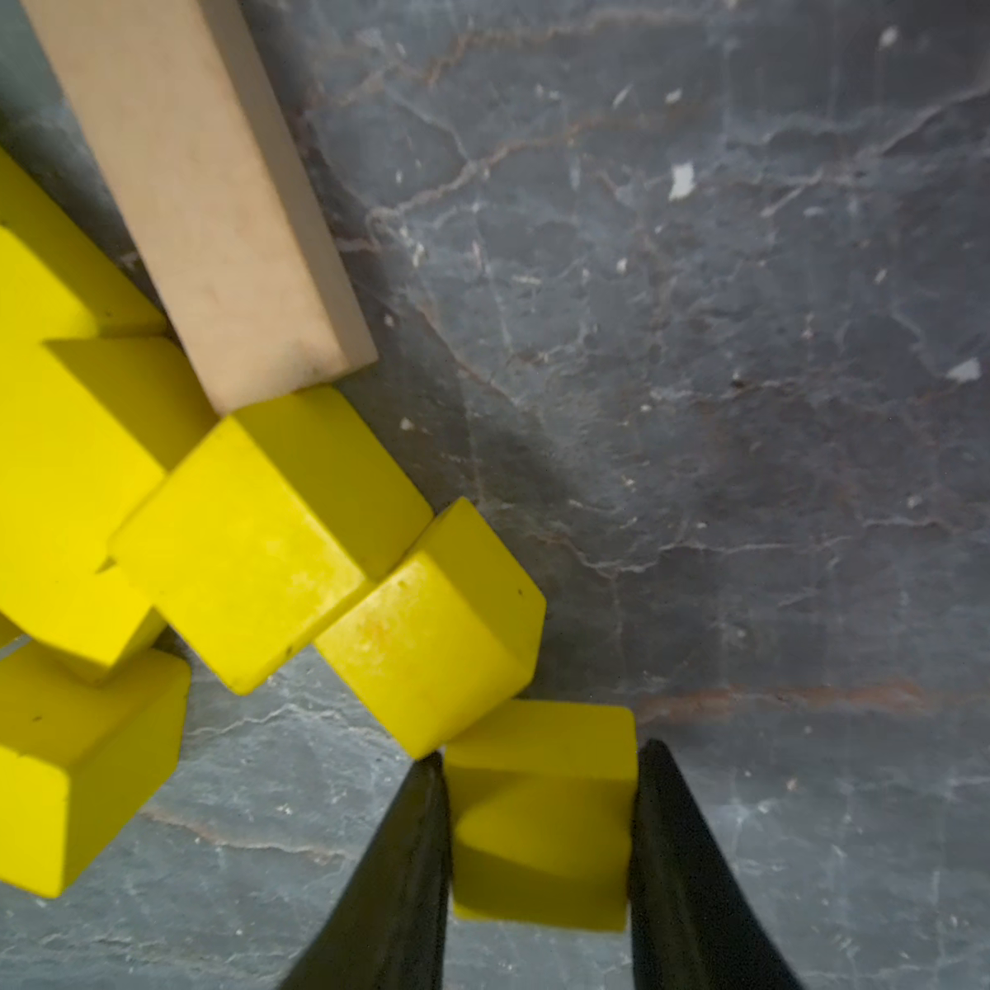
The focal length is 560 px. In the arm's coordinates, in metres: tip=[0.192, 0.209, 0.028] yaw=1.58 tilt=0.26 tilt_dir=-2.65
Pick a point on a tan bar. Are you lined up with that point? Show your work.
Tan bar: at (206, 188)
Spot straight below the gripper: (533, 795)
Error right in the picture ≈ -0.049 m
Error up in the picture ≈ 0.090 m
Picture right, in the arm's axes = (cos(yaw), sin(yaw)) = (cos(1.58), sin(1.58)) = (-0.009, 1.000)
Picture up, in the arm's axes = (-sin(yaw), cos(yaw)) = (-1.000, -0.009)
Move = error right · picture right + error up · picture up = -0.049 · (-0.009, 1.000) + 0.090 · (-1.000, -0.009) = (-0.090, -0.050) m
Goal = tip + move = (0.192, 0.209) + (-0.090, -0.050) = (0.102, 0.159) m
Distance to move = √((-0.090)² + (-0.050)²) = 0.103 m
Lined up (within 0.02 m)? 0.103 ≥ 0.02, so no
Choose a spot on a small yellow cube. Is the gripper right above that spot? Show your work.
Small yellow cube: at (540, 823)
Spot straight below the gripper: (533, 795)
Error right in the picture ≈ 0.002 m
Error up in the picture ≈ 0.003 m
Picture right, in the arm's axes = (cos(yaw), sin(yaw)) = (cos(1.58), sin(1.58)) = (-0.009, 1.000)
Picture up, in the arm's axes = (-sin(yaw), cos(yaw)) = (-1.000, -0.009)
Move = error right · picture right + error up · picture up = 0.002 · (-0.009, 1.000) + 0.003 · (-1.000, -0.009) = (-0.003, 0.002) m
Goal = tip + move = (0.192, 0.209) + (-0.003, 0.002) = (0.189, 0.211) m
Distance to move = √((-0.003)² + 0.002²) = 0.004 m
Lined up (within 0.02 m)? 0.004 < 0.02, so yes
